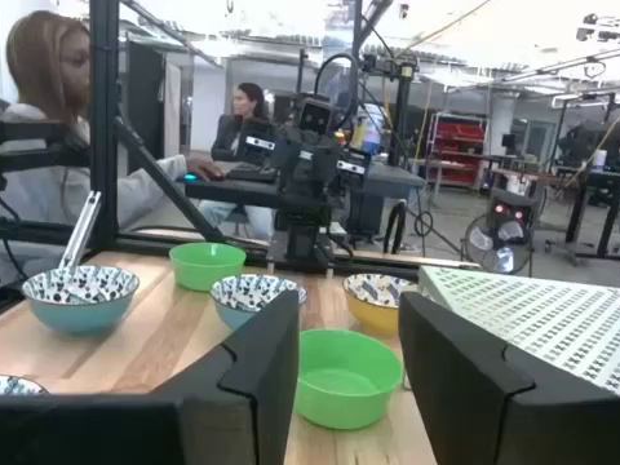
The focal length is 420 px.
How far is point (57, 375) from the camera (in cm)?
40.2
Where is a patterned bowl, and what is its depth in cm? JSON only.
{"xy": [243, 292], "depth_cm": 56.5}
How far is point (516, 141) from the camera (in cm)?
469.9
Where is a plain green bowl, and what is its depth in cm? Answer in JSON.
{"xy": [202, 271], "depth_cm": 61.6}
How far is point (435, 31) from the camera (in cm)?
444.3
